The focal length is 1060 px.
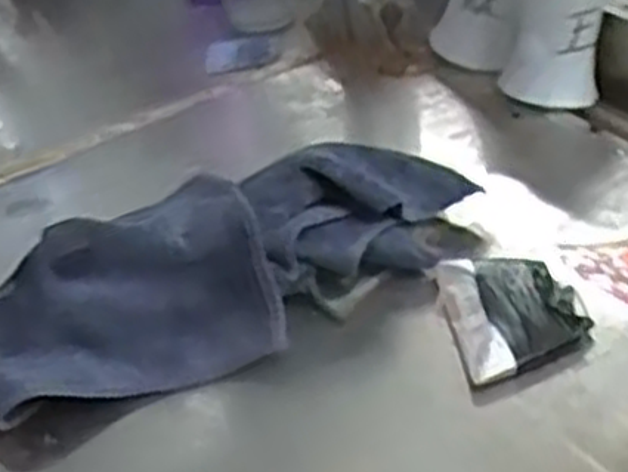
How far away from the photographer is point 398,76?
71.3cm

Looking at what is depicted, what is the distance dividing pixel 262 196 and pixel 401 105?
0.684 feet

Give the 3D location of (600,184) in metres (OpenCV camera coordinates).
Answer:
(0.157, -0.028, 0.576)

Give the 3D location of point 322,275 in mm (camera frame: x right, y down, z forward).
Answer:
(4, 19, 517)

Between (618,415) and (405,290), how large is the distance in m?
0.125

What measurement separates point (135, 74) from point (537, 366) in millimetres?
431

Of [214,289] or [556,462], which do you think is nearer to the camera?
[556,462]

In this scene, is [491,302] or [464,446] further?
[491,302]

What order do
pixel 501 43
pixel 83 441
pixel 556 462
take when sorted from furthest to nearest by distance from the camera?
pixel 501 43
pixel 83 441
pixel 556 462

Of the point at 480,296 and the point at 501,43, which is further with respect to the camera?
the point at 501,43

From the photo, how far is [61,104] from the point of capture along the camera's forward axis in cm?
78.9

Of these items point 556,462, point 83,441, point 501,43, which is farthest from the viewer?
point 501,43

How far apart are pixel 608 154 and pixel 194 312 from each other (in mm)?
249

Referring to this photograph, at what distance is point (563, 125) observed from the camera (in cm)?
62.0

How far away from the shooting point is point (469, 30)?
2.229ft

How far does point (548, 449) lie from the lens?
42.4cm

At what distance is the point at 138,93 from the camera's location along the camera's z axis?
772 millimetres

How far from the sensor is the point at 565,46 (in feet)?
2.064

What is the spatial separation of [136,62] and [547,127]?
32.2 centimetres

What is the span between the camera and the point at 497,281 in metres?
0.497

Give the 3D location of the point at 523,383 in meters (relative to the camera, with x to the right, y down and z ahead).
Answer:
(0.091, 0.064, 0.454)

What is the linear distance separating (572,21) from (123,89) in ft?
1.097

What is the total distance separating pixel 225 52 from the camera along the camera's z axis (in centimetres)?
78.6
